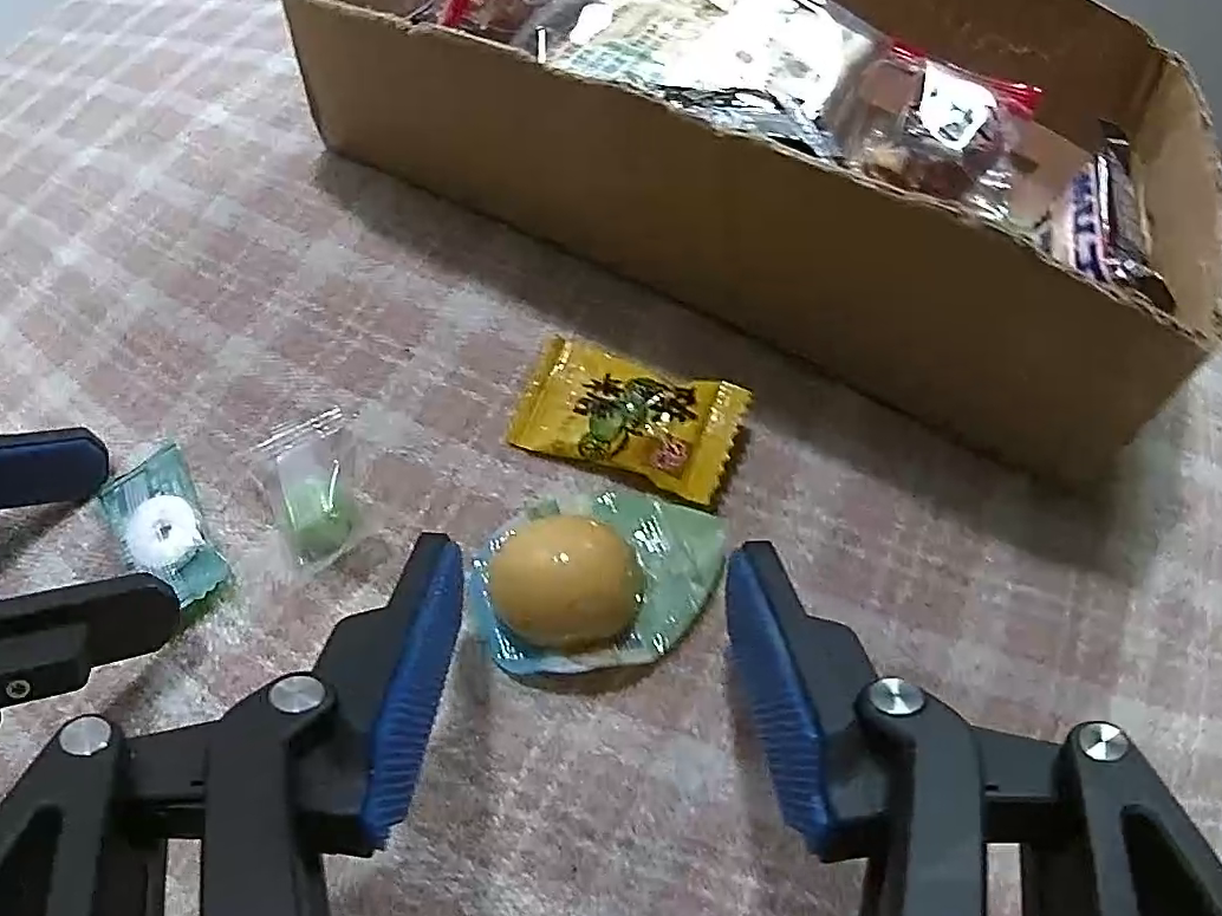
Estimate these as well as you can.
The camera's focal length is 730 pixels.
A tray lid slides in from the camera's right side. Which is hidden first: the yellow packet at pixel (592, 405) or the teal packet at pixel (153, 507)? the yellow packet
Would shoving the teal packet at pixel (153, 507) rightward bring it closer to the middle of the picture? yes
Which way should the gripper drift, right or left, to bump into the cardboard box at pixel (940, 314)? right
